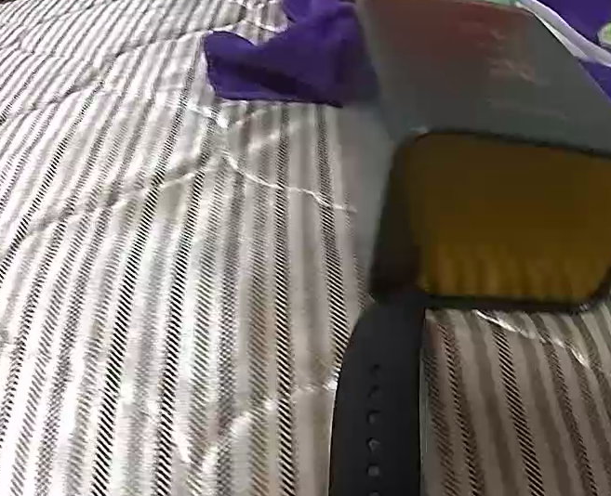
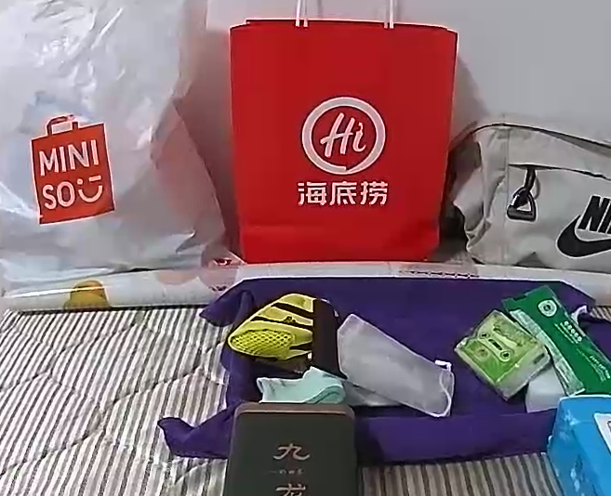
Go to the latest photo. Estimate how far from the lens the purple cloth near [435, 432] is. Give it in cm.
37.5 cm
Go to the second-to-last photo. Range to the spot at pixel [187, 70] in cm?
28.2 cm
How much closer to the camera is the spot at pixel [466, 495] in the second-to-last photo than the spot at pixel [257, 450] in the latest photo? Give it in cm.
19.7 cm
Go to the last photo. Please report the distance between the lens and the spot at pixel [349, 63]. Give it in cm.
55.4 cm
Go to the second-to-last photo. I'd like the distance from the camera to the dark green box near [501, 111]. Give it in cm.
13.7 cm
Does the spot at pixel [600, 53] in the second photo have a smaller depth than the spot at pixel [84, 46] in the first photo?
No
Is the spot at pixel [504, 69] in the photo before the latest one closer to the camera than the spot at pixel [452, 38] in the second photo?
Yes
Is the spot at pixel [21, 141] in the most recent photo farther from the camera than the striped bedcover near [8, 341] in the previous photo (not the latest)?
Yes
